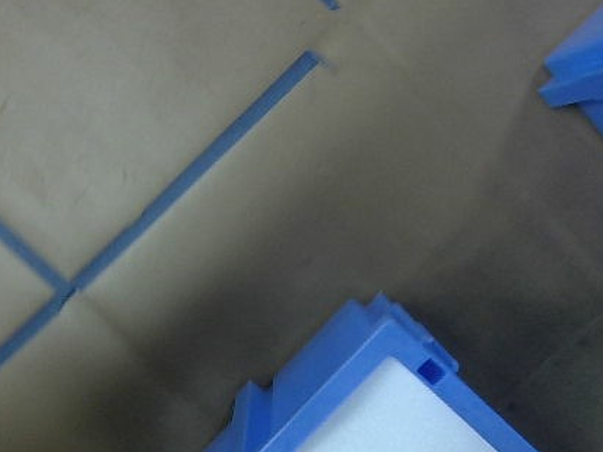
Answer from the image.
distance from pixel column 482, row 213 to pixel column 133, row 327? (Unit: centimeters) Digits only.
22.4

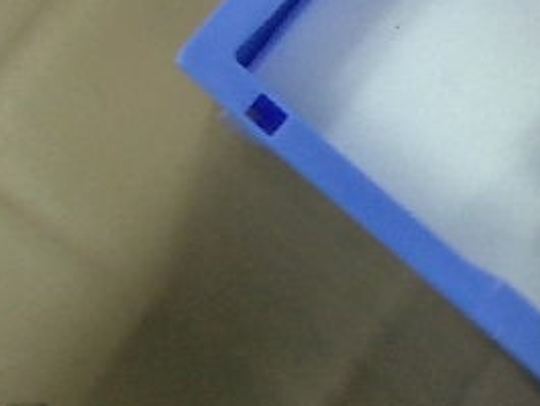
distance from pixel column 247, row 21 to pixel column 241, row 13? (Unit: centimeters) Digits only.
0.3

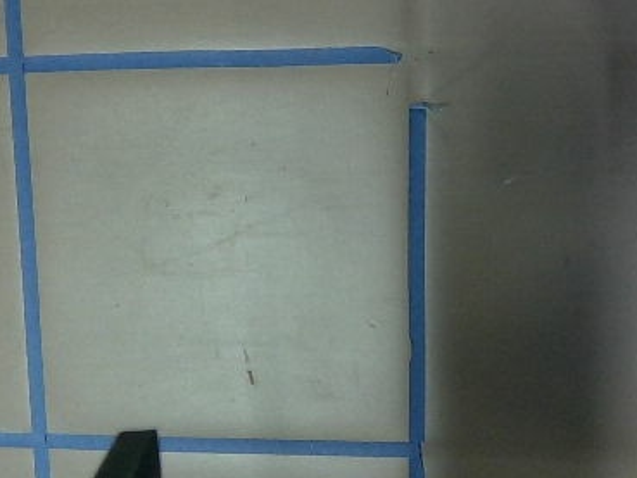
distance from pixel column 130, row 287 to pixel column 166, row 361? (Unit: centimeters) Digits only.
5.2

